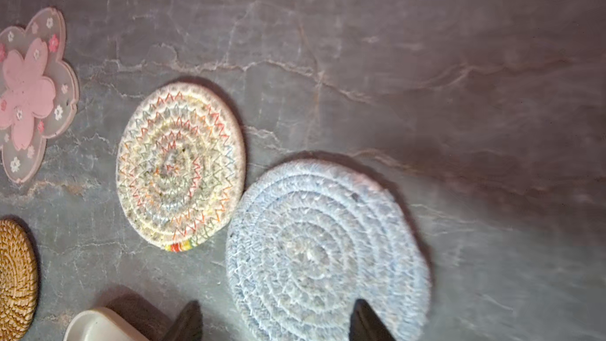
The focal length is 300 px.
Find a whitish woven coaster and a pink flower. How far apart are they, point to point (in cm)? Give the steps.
Whitish woven coaster: at (321, 247), depth ~ 15.7 cm
Pink flower: at (27, 96), depth ~ 28.6 cm
Difference in the image plane ~ 27.8 cm
Depth difference = 28.6 - 15.7 = 12.9 cm
Total distance = sqrt(difference in the image plane**2 + depth difference**2) = sqrt(27.8**2 + 12.9**2) = 30.6 cm
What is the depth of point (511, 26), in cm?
13.2
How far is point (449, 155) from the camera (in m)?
0.138
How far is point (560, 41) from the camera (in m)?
0.125
